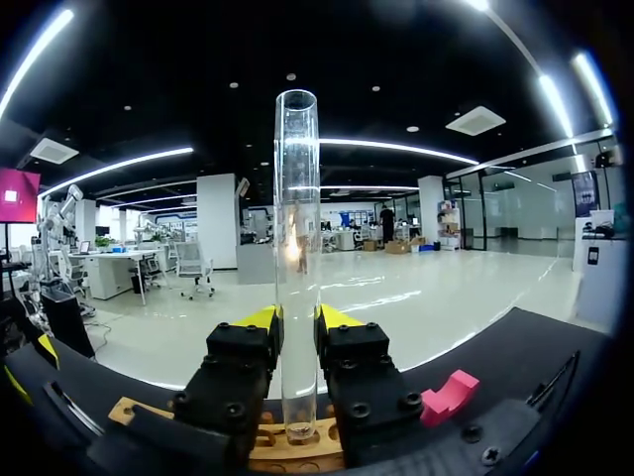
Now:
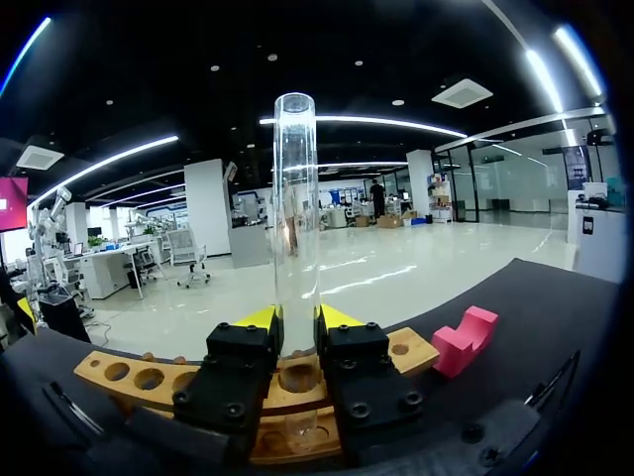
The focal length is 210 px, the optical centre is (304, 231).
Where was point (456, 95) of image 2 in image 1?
[469, 123]
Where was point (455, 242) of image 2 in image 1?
[461, 270]
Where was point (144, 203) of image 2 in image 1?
[154, 209]
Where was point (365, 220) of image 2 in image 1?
[373, 244]
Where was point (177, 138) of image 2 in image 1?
[192, 149]
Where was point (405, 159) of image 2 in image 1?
[416, 184]
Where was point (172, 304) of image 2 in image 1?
[174, 314]
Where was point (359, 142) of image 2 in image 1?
[371, 166]
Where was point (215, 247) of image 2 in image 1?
[222, 261]
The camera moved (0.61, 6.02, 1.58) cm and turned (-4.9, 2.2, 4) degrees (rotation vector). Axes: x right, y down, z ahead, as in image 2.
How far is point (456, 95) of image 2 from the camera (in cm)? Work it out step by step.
In image 1: (469, 123)
Lens distortion: too large to triangulate
Estimated depth ≈ 257.2 cm
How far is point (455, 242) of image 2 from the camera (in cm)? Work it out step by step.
In image 1: (461, 270)
Lens distortion: too large to triangulate
Estimated depth ≈ 326.2 cm
